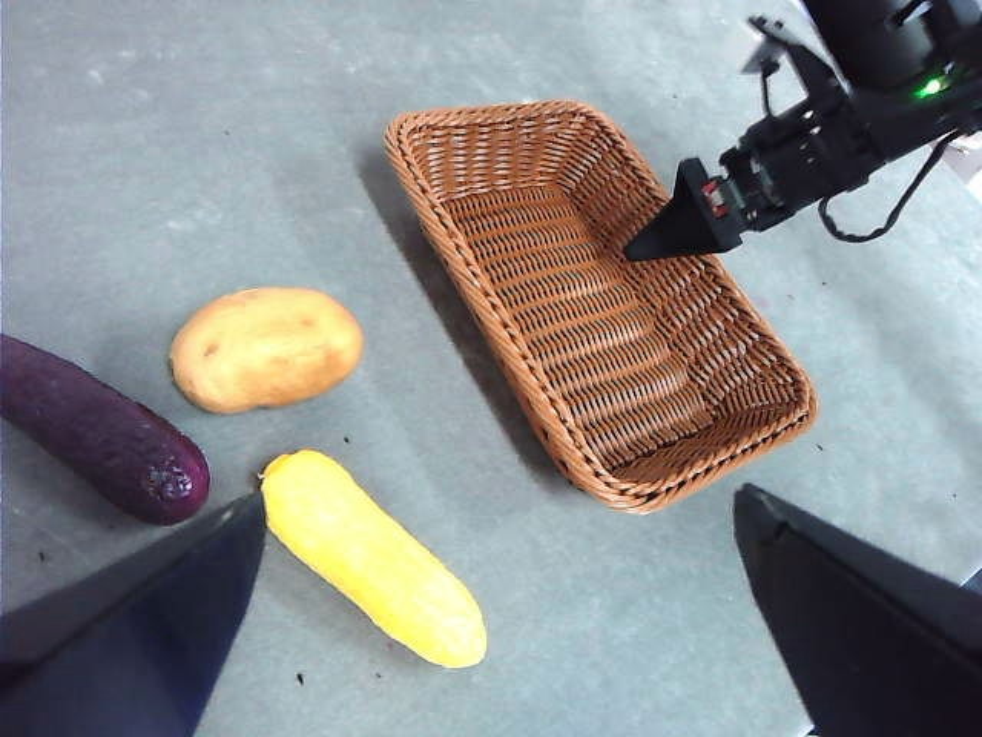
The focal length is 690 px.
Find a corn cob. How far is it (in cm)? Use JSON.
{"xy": [372, 556], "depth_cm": 32.2}
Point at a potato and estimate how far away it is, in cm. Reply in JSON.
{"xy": [267, 350], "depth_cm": 34.6}
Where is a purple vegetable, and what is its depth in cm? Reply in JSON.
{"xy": [102, 435], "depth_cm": 30.9}
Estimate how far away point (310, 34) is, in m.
0.57
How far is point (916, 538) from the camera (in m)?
0.51
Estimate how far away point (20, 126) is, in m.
0.43
